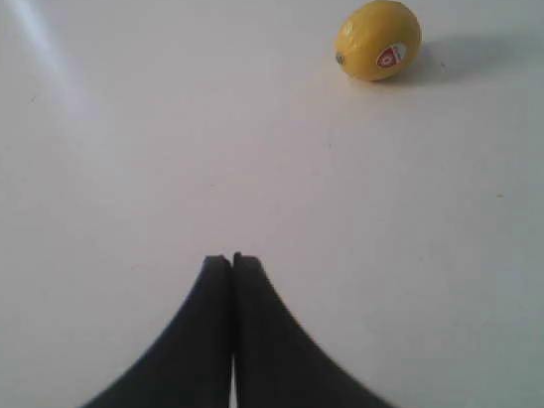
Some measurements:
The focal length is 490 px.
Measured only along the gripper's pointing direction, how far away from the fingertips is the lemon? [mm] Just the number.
251
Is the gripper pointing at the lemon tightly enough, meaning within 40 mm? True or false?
false
